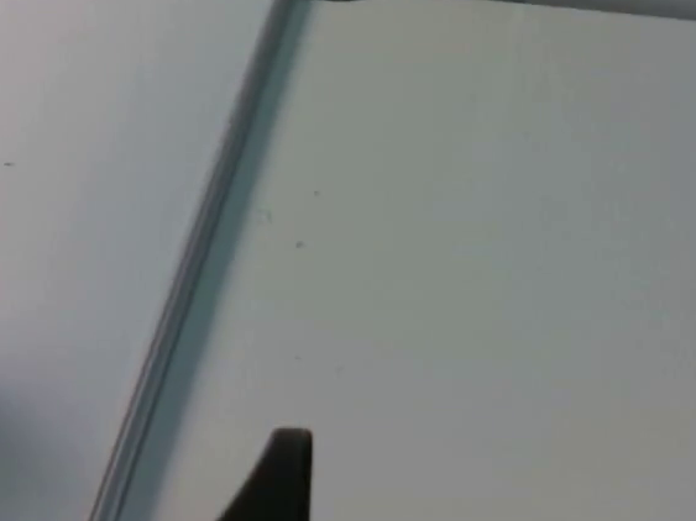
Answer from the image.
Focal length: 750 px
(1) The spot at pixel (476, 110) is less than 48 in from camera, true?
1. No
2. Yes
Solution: 2
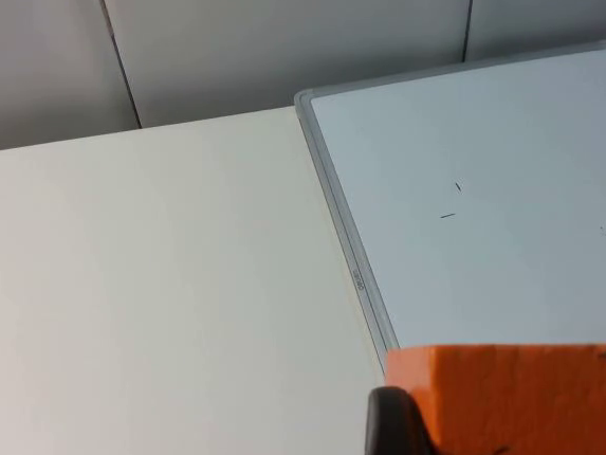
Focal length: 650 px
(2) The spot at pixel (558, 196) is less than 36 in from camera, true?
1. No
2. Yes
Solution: 2
